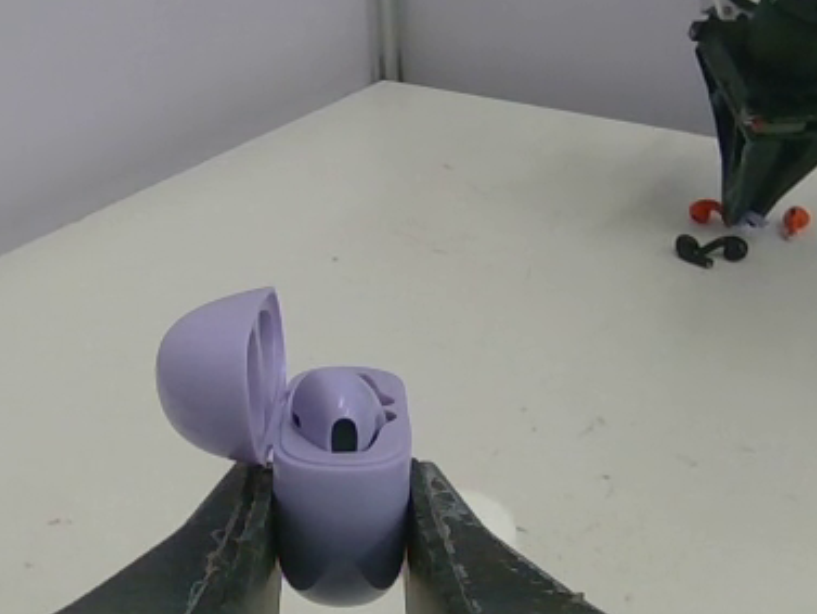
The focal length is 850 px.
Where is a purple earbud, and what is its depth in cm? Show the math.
Location: (330, 430)
Edge pixels: (213, 303), (401, 557)
Size in the image = sqrt((401 - 213)^2 + (557 - 303)^2) = 316 px
Physical size ≈ 4.8 cm
Distance from the camera = focal length * physical size / size in the image = 850 * 4.8 / 316 = 12.9 cm
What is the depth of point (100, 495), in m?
0.425
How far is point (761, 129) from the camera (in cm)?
49.9
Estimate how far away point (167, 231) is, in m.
0.668
